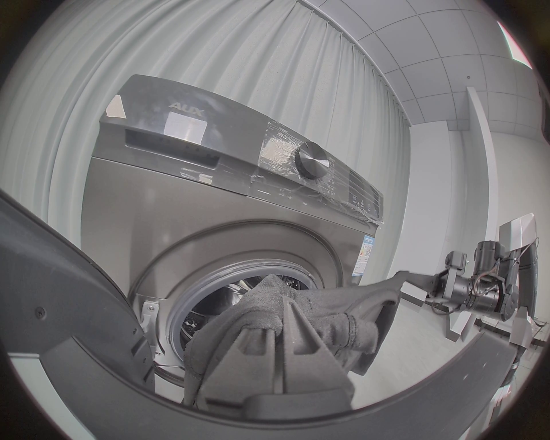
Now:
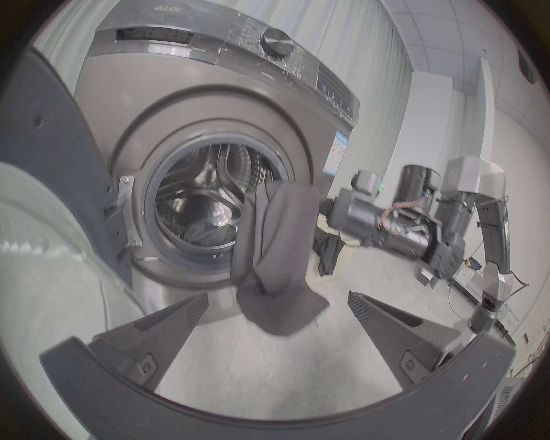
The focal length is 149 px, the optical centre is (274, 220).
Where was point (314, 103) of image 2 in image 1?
[345, 218]
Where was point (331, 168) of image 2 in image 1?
[359, 270]
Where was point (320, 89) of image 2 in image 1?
[351, 201]
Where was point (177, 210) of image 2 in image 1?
hidden
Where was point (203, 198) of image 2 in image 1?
[223, 289]
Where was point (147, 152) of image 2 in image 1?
[175, 283]
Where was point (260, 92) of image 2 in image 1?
[296, 221]
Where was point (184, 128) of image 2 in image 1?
[215, 263]
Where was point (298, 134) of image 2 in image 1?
[329, 251]
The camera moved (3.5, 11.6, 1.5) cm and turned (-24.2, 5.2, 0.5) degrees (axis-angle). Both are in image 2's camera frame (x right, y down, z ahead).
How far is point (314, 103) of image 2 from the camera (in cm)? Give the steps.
In image 1: (345, 218)
Lens distortion: too large to triangulate
Estimated depth ≈ 25.3 cm
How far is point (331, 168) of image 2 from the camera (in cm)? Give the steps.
In image 1: (359, 270)
Lens distortion: too large to triangulate
Estimated depth ≈ 38.0 cm
